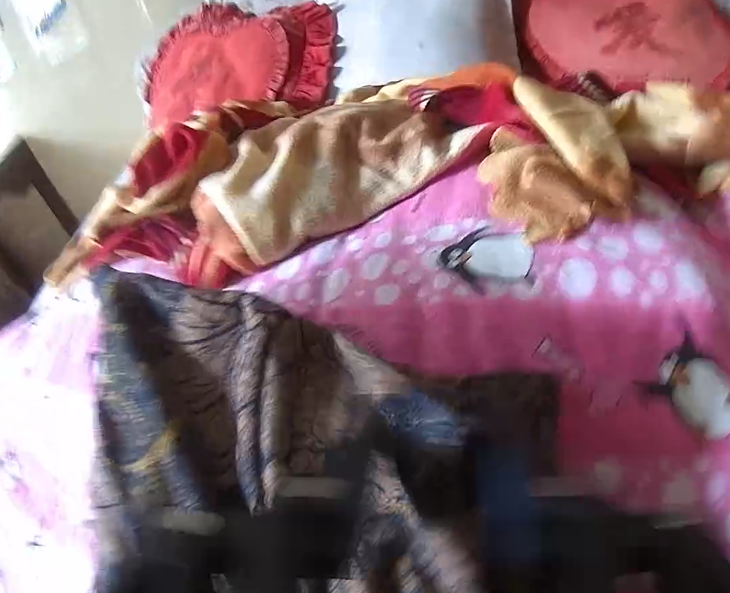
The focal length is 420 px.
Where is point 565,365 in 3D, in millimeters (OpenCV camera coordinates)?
(87, 31, 165)

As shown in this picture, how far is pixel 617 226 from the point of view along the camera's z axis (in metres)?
0.196

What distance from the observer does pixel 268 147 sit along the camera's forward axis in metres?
0.291

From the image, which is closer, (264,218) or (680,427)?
(680,427)

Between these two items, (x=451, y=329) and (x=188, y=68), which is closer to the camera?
(x=451, y=329)

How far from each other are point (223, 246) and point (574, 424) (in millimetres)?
234

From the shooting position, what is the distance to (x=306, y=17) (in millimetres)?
542

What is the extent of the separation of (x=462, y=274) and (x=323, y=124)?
0.170m

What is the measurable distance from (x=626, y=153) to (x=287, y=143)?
253 millimetres

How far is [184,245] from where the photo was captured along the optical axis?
0.308 m

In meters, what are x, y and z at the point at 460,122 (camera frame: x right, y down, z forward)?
(0.070, -0.134, 0.291)

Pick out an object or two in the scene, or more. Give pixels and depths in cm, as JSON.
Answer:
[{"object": "white pillow", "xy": [422, 19], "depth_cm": 50.0}, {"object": "garment", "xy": [260, 383], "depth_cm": 15.3}]

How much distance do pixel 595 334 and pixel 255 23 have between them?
0.666 m

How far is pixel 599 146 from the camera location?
0.719ft

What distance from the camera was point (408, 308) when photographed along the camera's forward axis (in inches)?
8.06

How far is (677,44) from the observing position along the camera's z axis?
0.382 m

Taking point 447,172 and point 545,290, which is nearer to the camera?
point 545,290

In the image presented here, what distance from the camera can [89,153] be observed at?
4.180 ft
